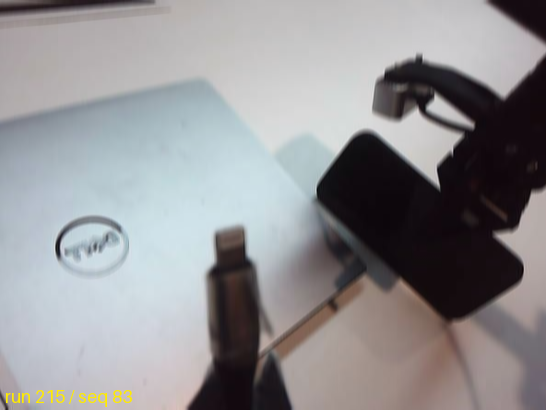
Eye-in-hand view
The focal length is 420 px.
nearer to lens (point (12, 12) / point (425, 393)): point (425, 393)
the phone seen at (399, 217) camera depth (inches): 13
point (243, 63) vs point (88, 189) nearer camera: point (88, 189)
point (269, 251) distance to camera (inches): 12
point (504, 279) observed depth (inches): 12
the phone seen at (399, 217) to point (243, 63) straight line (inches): 10
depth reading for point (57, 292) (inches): 9
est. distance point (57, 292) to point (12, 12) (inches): 11
